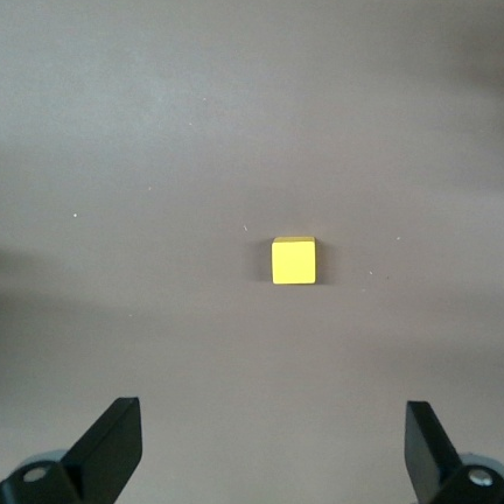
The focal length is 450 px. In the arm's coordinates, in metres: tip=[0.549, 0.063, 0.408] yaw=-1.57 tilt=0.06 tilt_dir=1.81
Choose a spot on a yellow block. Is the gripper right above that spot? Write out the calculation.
Yellow block: pixel (293, 252)
Spot straight below the gripper: (312, 258)
Gap right in the picture ≈ -0.022 m
Gap up in the picture ≈ 0.008 m
Picture right, in the arm's axes = (cos(yaw), sin(yaw)) = (cos(-1.57), sin(-1.57)) = (0.001, -1.000)
Picture up, in the arm's axes = (-sin(yaw), cos(yaw)) = (1.000, 0.001)
Move = gap right × picture right + gap up × picture up = -0.022 × (0.001, -1.000) + 0.008 × (1.000, 0.001) = (0.008, 0.022) m
Goal = tip + move = (0.549, 0.063) + (0.008, 0.022) = (0.557, 0.085) m
Distance to move = √(0.008² + 0.022²) = 0.023 m
Lined up (within 0.02 m)? 0.023 ≥ 0.02, so no
